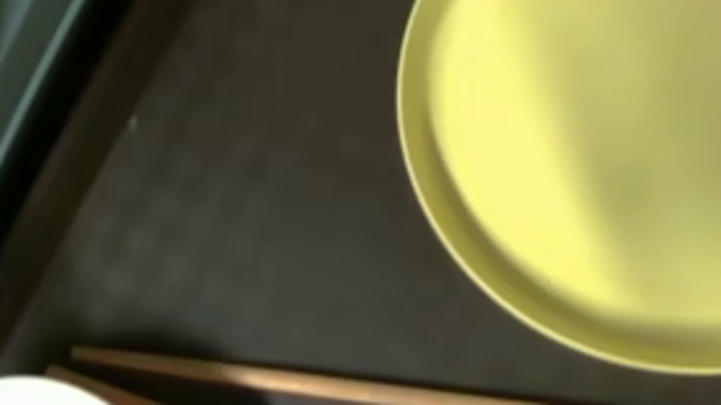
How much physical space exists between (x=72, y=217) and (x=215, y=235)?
2.36 inches

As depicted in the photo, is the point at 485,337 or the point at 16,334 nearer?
the point at 485,337

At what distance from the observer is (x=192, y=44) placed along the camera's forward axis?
0.331 meters

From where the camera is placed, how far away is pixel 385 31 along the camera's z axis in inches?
12.62

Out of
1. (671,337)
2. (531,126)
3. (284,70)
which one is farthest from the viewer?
(284,70)

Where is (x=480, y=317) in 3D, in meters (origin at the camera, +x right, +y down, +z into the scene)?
(0.042, 0.041, 0.294)

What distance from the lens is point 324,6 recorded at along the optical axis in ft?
1.071

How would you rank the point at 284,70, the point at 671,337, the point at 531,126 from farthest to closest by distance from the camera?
the point at 284,70, the point at 531,126, the point at 671,337

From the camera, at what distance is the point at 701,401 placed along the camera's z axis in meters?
0.278

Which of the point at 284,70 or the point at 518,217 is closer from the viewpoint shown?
the point at 518,217

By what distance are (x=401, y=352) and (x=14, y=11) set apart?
18.0 cm

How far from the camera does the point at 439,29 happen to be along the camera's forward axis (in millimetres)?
309

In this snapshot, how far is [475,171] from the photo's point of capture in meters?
0.302

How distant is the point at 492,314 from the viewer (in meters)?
0.293

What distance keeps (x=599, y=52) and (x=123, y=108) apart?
181mm

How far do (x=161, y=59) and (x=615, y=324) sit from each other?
0.651ft

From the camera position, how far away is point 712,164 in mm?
291

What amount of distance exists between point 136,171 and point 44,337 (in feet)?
0.245

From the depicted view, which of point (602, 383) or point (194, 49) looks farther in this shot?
point (194, 49)

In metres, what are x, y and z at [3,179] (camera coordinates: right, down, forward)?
(-0.135, -0.009, 0.304)

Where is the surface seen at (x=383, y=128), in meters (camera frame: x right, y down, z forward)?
(0.008, -0.027, 0.313)

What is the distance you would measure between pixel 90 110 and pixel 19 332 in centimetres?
9.2

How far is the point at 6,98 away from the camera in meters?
0.290
